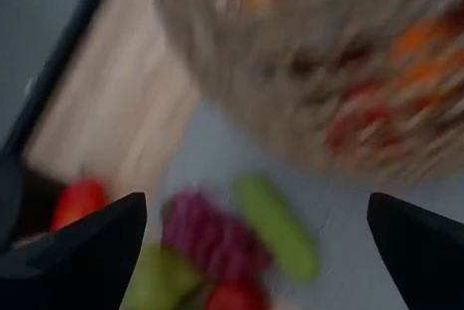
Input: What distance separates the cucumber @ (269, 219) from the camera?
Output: 32.3 cm
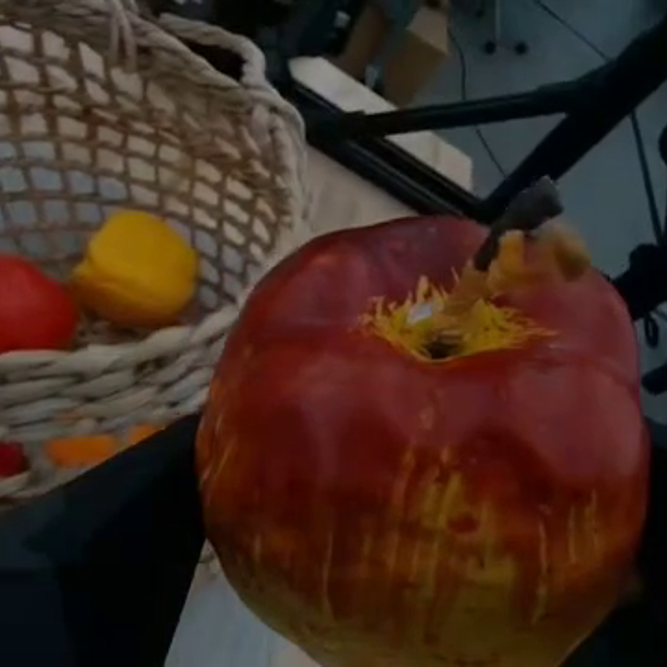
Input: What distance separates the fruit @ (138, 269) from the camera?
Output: 40.8 cm
